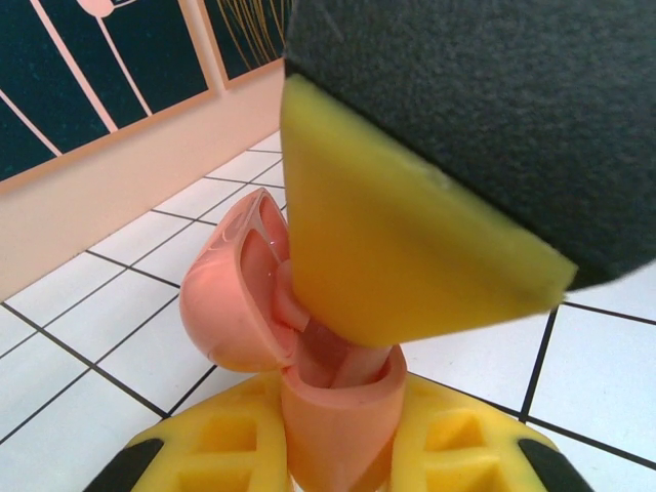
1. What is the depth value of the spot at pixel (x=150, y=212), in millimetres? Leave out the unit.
553
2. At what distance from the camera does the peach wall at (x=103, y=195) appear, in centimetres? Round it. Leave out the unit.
50
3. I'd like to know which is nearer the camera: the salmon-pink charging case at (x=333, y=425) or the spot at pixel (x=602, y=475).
salmon-pink charging case at (x=333, y=425)
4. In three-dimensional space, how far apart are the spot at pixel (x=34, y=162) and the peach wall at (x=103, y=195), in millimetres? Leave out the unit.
82
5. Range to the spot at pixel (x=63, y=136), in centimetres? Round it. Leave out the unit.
46
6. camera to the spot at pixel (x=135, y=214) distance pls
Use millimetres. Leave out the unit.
544
